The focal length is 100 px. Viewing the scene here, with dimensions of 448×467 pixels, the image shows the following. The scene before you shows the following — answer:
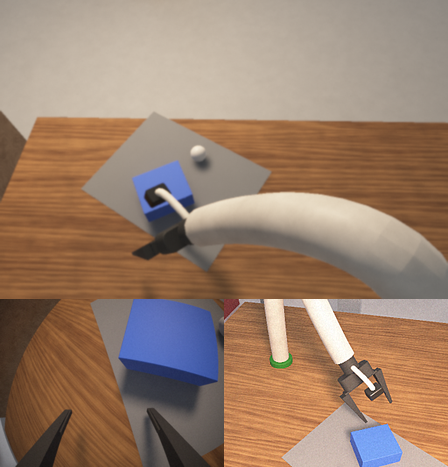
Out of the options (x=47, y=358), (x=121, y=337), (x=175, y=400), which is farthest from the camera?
(x=47, y=358)

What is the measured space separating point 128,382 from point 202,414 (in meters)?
0.12

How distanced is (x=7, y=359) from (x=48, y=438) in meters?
0.54

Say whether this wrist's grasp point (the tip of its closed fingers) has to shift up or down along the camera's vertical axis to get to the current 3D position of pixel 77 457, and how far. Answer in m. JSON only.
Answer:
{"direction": "down", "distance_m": 0.116}

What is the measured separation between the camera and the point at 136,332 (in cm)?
10.6

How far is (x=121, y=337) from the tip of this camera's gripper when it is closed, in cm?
11.9

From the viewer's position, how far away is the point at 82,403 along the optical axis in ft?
0.57

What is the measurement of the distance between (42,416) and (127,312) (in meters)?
0.30

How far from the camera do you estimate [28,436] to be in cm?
23.8

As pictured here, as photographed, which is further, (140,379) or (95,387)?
(95,387)

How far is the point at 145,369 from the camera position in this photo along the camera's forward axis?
0.13 metres

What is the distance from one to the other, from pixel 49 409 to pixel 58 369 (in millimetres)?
93

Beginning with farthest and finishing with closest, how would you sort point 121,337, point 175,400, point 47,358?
point 47,358 > point 121,337 > point 175,400

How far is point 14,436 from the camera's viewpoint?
291mm

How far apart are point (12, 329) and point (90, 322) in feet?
1.31

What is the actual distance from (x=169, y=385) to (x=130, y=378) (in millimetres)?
57

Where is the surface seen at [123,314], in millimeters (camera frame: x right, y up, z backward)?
(22, 129, -169)

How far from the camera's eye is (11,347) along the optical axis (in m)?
0.30

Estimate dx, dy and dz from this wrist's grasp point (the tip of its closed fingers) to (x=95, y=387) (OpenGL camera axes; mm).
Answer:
(-25, 27, -48)

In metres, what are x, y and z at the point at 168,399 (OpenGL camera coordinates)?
(0.078, -0.023, -0.128)

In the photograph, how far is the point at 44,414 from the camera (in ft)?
0.69

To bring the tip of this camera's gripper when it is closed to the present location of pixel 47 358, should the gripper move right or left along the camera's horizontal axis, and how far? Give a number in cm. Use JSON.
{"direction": "left", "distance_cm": 16.1}

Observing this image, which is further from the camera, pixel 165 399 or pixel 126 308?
pixel 126 308

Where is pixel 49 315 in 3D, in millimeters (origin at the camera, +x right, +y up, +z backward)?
(-224, 243, -274)

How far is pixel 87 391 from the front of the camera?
0.572ft

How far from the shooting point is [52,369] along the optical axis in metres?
0.21

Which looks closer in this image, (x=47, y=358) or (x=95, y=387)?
(x=95, y=387)
